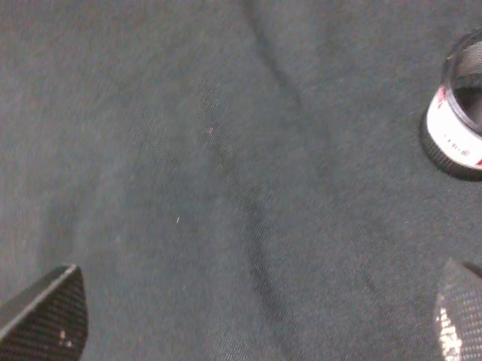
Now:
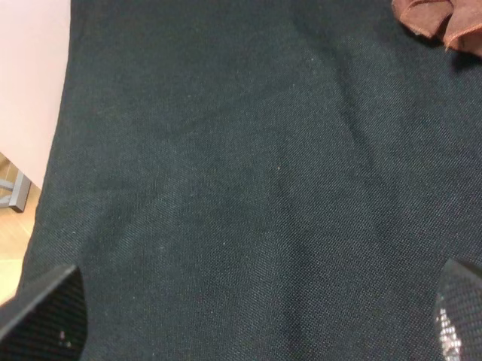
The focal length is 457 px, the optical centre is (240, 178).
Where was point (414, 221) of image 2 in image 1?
[348, 154]
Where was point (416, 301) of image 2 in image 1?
[363, 229]
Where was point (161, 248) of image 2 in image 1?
[117, 240]
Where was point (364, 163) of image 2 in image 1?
[292, 105]
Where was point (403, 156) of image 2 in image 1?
[327, 89]
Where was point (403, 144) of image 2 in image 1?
[324, 76]
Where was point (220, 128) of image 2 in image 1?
[140, 99]
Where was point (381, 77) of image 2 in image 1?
[289, 4]
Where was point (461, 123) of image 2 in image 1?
[375, 41]
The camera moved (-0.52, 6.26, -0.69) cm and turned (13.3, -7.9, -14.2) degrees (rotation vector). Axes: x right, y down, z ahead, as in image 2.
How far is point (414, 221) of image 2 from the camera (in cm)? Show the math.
Match in image 1: (348, 154)
Lens distortion: small
With the camera's turn undone = (348, 154) rotated by (-13.3, 7.9, 14.2) degrees = (409, 299)
Parallax in y = 299 - 221 = 78 px
Pixels from centre = 299 - 178 = 121 px
Depth = (focal length * move down - pixels from centre * move ahead) / parallax = (457 * 6.26 - 121 * (-0.69)) / 78 = (2860.82 - (-83.49)) / 78 = 2944.31 / 78 = 37.7 cm
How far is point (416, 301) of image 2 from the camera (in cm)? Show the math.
Match in image 1: (363, 229)
Lens distortion: small
With the camera's turn undone = (363, 229) rotated by (-13.3, 7.9, 14.2) degrees = (411, 387)
Parallax in y = 387 - 301 = 86 px
Pixels from centre = 387 - 178 = 209 px
Depth = (focal length * move down - pixels from centre * move ahead) / parallax = (457 * 6.26 - 209 * (-0.69)) / 86 = (2860.82 - (-144.21)) / 86 = 3005.03 / 86 = 34.9 cm
